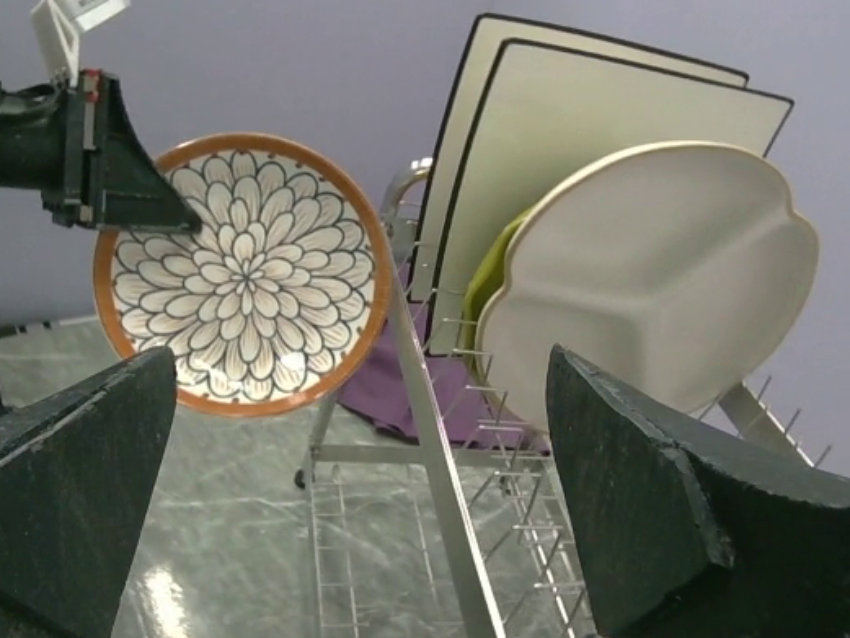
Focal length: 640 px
Which way along the left-right axis of the frame is the flower-patterned plate at 266,304 from the hand?
A. right B. left
Answer: B. left
Looking at this image, is the cream plate at 666,263 placed to the right or the left of the flower-patterned plate at 266,304?
A. right B. left
Answer: A. right
